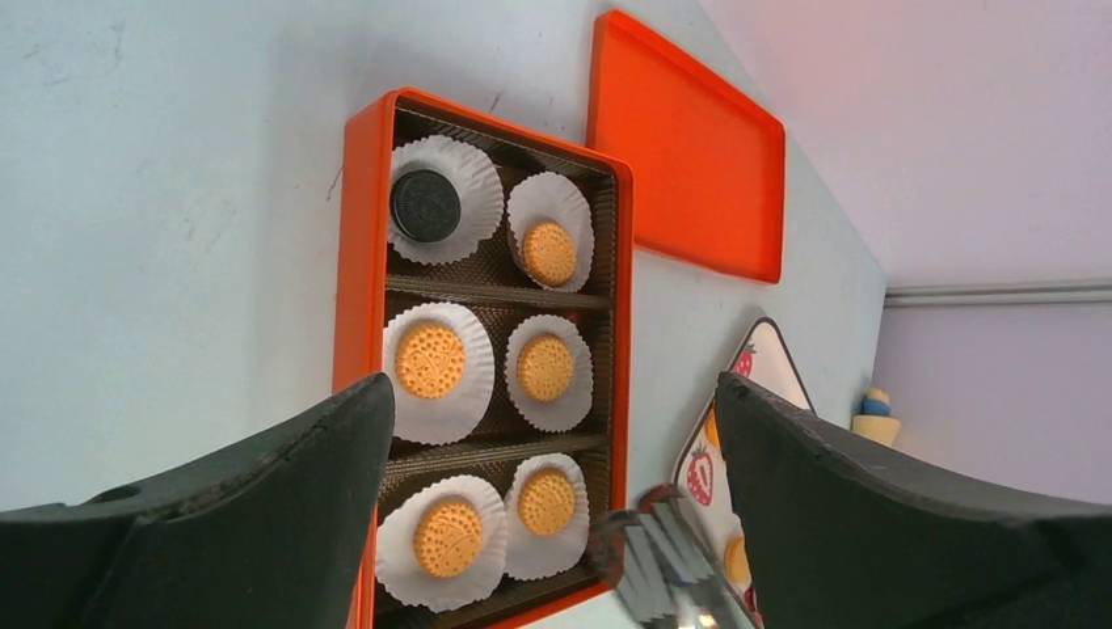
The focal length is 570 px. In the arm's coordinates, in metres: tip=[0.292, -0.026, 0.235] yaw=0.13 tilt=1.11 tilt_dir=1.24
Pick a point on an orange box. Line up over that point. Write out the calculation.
Orange box: pixel (387, 282)
Going straight down, the gripper lands at: (290, 364)
Gap right in the picture: about 0.036 m
Gap up in the picture: about 0.046 m
Picture right, in the arm's axes = (cos(yaw), sin(yaw)) = (cos(0.13), sin(0.13)) = (0.992, 0.130)
Picture up, in the arm's axes = (-sin(yaw), cos(yaw)) = (-0.130, 0.992)
Move = gap right * picture right + gap up * picture up = 0.036 * (0.992, 0.130) + 0.046 * (-0.130, 0.992) = (0.030, 0.050) m
New position = tip + move = (0.292, -0.026) + (0.030, 0.050) = (0.322, 0.024) m
Distance to move = sqrt(0.030^2 + 0.050^2) = 0.058 m
Lined up before moving (within 0.02 m)? 0.058 >= 0.02, so no
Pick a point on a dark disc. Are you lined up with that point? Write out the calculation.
Dark disc: pixel (422, 193)
Going straight down, the gripper lands at: (290, 364)
Gap right in the picture: about 0.072 m
Gap up in the picture: about 0.108 m
Picture right, in the arm's axes = (cos(yaw), sin(yaw)) = (cos(0.13), sin(0.13)) = (0.992, 0.130)
Picture up, in the arm's axes = (-sin(yaw), cos(yaw)) = (-0.130, 0.992)
Move = gap right * picture right + gap up * picture up = 0.072 * (0.992, 0.130) + 0.108 * (-0.130, 0.992) = (0.057, 0.116) m
New position = tip + move = (0.292, -0.026) + (0.057, 0.116) = (0.349, 0.090) m
Distance to move = sqrt(0.057^2 + 0.116^2) = 0.129 m
Lined up (within 0.02 m)? 0.129 >= 0.02, so no
